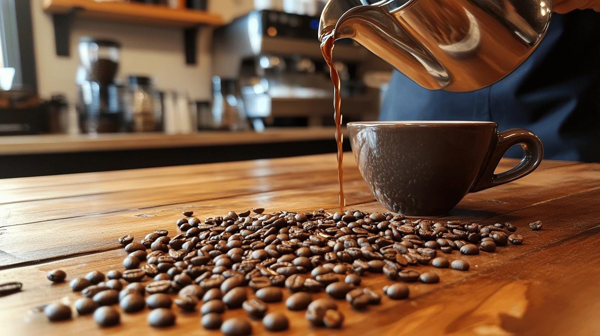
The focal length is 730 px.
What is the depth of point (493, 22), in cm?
48.3
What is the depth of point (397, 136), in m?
0.469
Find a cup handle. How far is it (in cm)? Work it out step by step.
Position in the image: (500, 152)
Edges: (469, 192), (537, 136)
Span in the image = √((537 - 469)² + (192 - 136)²) = 88 px
Real span ≈ 5.9 cm
Distance from the camera = focal length × real span / span in the image = 730 × 5.9 / 88 = 48.9 cm
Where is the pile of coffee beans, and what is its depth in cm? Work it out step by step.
Position in the image: (275, 266)
Edges: (48, 305), (537, 226)
Span in the image = √((537 - 48)² + (305 - 226)²) = 495 px
Real span ≈ 26.8 cm
Distance from the camera = focal length × real span / span in the image = 730 × 26.8 / 495 = 39.5 cm
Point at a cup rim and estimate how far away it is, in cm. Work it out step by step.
Position in the image: (418, 123)
Edges: (347, 124), (495, 123)
Span in the image = √((495 - 347)² + (124 - 123)²) = 148 px
Real span ≈ 9.9 cm
Distance from the camera = focal length × real span / span in the image = 730 × 9.9 / 148 = 48.8 cm
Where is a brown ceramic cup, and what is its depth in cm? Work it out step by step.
Position in the image: (436, 161)
Edges: (359, 166), (542, 155)
Span in the image = √((542 - 359)² + (166 - 155)²) = 183 px
Real span ≈ 12.0 cm
Distance from the camera = focal length × real span / span in the image = 730 × 12.0 / 183 = 47.9 cm
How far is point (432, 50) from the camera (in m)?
0.520
